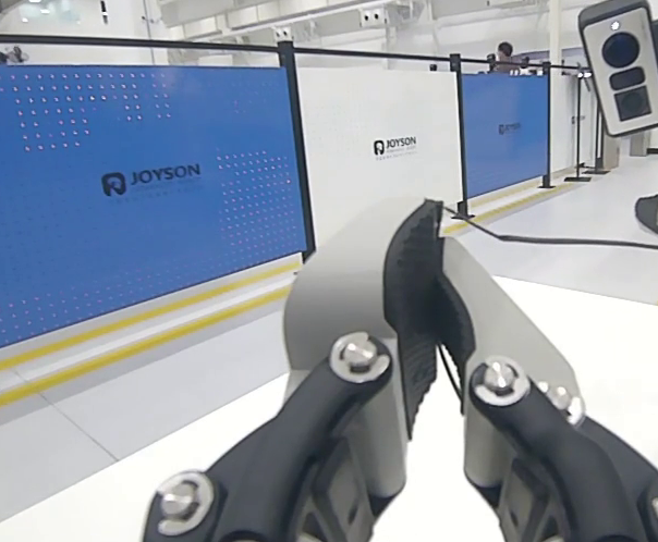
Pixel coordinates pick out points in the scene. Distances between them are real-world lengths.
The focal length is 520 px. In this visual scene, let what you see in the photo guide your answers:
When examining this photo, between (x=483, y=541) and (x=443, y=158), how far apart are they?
10.533ft

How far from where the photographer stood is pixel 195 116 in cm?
223.1

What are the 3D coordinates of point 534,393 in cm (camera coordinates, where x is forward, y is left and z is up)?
(8.3, -3.4, -2.0)

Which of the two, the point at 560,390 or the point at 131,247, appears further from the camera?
the point at 131,247

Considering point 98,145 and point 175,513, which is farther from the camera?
point 98,145

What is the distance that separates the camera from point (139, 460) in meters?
0.46

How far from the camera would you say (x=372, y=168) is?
297.1 centimetres

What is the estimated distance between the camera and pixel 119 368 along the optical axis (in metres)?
2.02

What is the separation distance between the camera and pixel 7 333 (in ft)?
6.38

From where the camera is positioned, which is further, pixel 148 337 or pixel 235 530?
pixel 148 337

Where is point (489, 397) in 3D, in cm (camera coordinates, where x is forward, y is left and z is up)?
(8.3, -2.6, -2.1)

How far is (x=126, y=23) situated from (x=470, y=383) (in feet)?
20.53

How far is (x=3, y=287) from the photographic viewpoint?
1.90m

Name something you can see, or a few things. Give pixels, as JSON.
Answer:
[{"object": "black zip tie", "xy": [568, 241]}]

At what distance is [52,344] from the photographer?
6.942ft

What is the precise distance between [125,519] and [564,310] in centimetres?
50.7

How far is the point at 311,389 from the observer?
0.287 feet

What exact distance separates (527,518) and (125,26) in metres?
6.28
